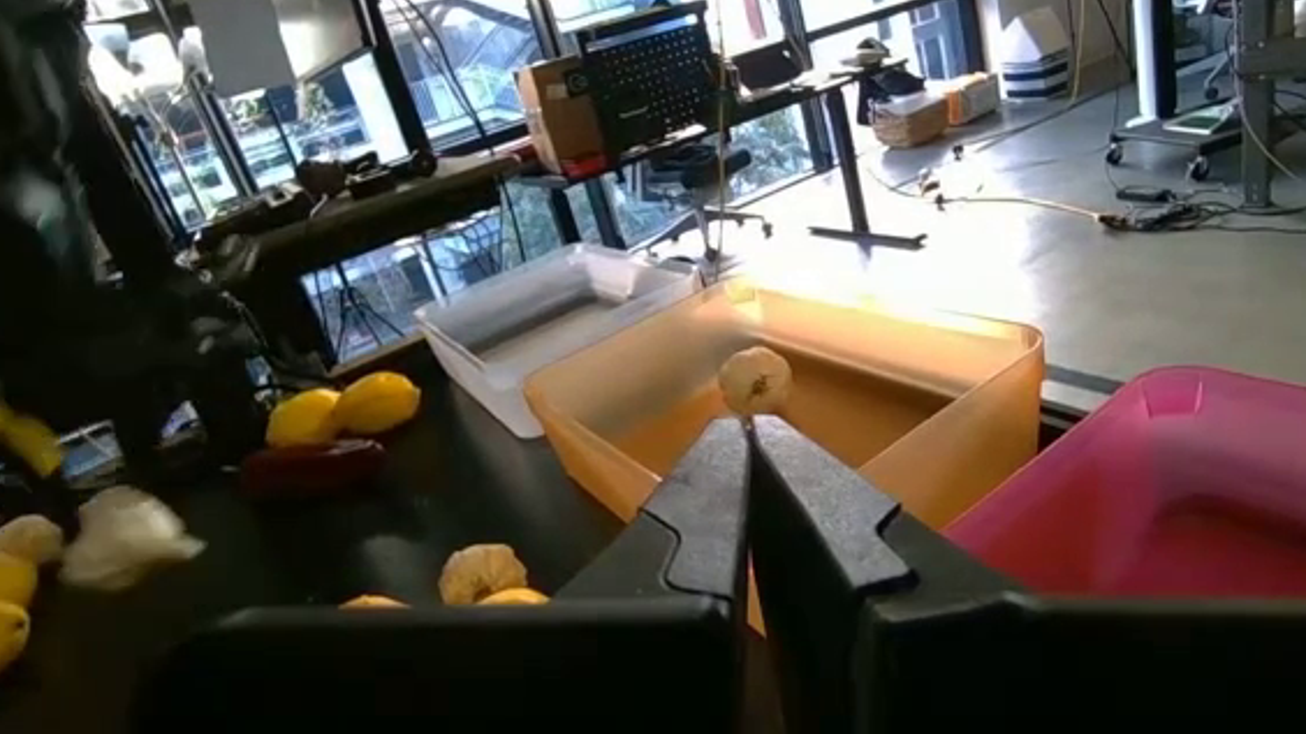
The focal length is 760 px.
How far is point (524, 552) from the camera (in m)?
0.42
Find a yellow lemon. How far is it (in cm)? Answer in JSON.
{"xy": [304, 422], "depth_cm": 61.9}
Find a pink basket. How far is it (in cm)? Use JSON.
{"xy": [1223, 489], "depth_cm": 29.1}
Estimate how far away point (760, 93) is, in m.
2.95
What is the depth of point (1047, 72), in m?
5.11
